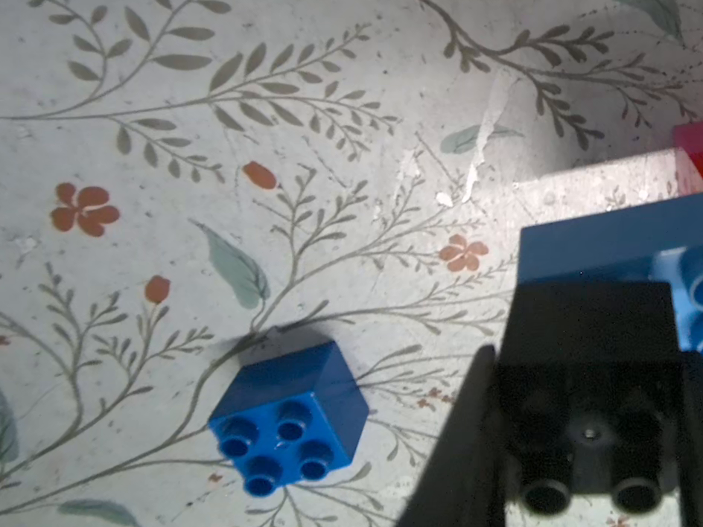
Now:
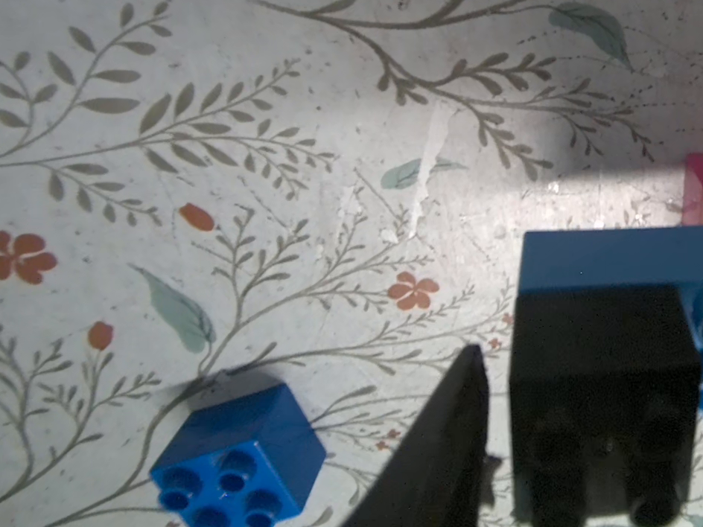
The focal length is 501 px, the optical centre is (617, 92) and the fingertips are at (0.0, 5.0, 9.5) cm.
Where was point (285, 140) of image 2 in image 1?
[351, 102]
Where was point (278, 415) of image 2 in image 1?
[329, 371]
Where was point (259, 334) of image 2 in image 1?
[312, 292]
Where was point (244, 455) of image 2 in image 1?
[300, 406]
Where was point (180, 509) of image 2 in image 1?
[237, 457]
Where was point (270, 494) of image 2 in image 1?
[324, 444]
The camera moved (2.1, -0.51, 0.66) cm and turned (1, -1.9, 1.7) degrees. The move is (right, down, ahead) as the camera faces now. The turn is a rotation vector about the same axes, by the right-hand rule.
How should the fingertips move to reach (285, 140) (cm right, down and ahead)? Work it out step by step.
In image 1: (351, 102)
Lens distortion: small
Without the rotation = (351, 102) rotated by (-1, 1.9, -1.7) degrees = (372, 118)
Disparity in x = 372 - 285 = 87 px
Pixels from centre = 372 - 617 = -245 px
Depth = (focal length * move right - pixels from centre * move ahead) / disparity = (501 * 2.1 - (-245) * 0.66) / 87 = (1052.1 - (-161.7)) / 87 = 1213.8 / 87 = 14.0 cm
Right of the camera = (x - centre x) * depth / focal length = (285 - 617) * 14.0 / 501 = -9.3 cm
Down from the camera = (y - centre y) * depth / focal length = (140 - 92) * 14.0 / 501 = 1.3 cm
From the fingertips = (right, down, depth) - fingertips = (-9.3, 1.3, 14.0) - (0.0, 5.0, 9.5) = (-9.3, -3.7, 4.5) cm
Between the fingers? no
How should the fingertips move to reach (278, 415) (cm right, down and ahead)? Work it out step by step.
In image 1: (329, 371)
Lens distortion: small
Without the rotation = (329, 371) rotated by (-1, 1.9, -1.7) degrees = (356, 386)
Disparity in x = 356 - 278 = 78 px
Pixels from centre = 356 - 617 = -261 px
Depth = (focal length * move right - pixels from centre * move ahead) / disparity = (501 * 2.1 - (-261) * 0.66) / 78 = (1052.1 - (-172.26)) / 78 = 1224.36 / 78 = 15.7 cm
Right of the camera ~ -10.7 cm
Down from the camera ~ 9.5 cm
From the fingertips = (right, down, depth) - fingertips = (-10.7, 9.5, 15.7) - (0.0, 5.0, 9.5) = (-10.7, 4.5, 6.2) cm
Between the fingers? no
